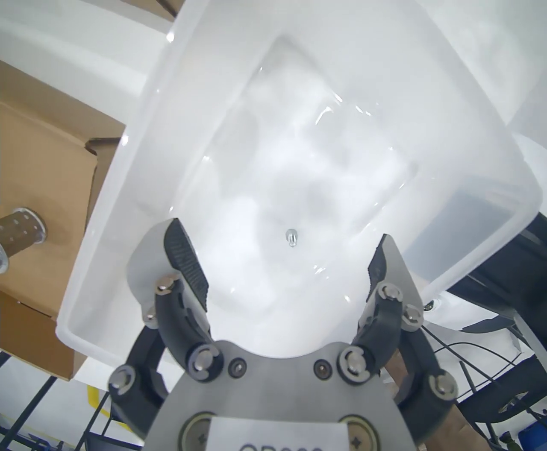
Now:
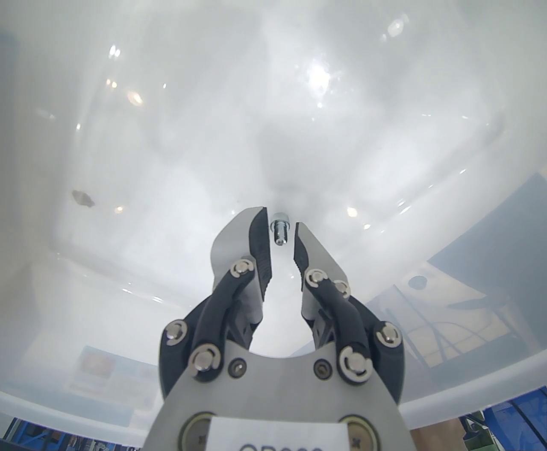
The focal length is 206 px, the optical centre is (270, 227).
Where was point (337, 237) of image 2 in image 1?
[327, 245]
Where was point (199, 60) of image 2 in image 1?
[242, 152]
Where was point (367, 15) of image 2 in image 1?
[324, 125]
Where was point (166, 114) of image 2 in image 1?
[223, 178]
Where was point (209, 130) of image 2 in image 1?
[246, 184]
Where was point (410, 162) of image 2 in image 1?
[363, 194]
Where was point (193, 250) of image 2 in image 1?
[232, 259]
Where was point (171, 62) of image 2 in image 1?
[228, 153]
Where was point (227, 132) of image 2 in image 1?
[256, 185]
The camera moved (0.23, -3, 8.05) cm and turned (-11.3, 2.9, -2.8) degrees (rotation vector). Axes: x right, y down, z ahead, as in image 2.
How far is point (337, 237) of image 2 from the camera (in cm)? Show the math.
Same point in image 1: (327, 245)
Lens distortion: small
With the camera's turn undone = (327, 245) rotated by (11.3, -2.9, 2.8) degrees = (316, 207)
Disparity in y = 207 - 237 = -30 px
Pixels from centre = 207 - 227 = -20 px
Depth = (focal length * move down - pixels from centre * move ahead) / disparity = (206 * (-3) - (-20) * 8.05) / (-30) = (-618 - (-161)) / (-30) = -457 / (-30) = 15.2 cm
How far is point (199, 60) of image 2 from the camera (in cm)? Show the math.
Same point in image 1: (242, 152)
Lens distortion: too large to triangulate
Depth by eye ≈ 9.1 cm
